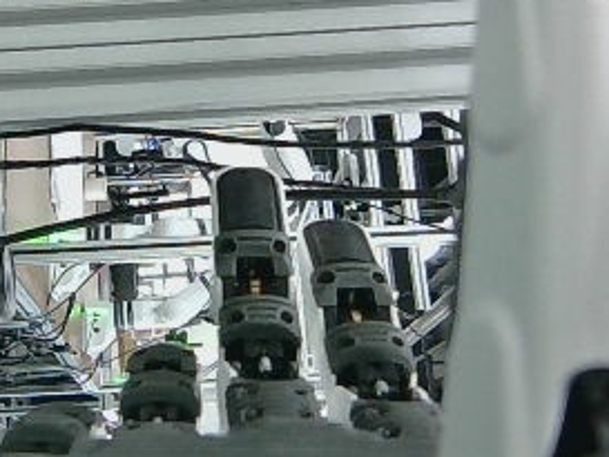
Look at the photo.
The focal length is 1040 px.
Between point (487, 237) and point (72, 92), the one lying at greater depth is point (72, 92).
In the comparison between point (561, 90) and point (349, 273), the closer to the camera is point (561, 90).
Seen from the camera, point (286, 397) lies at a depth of 210 mm.
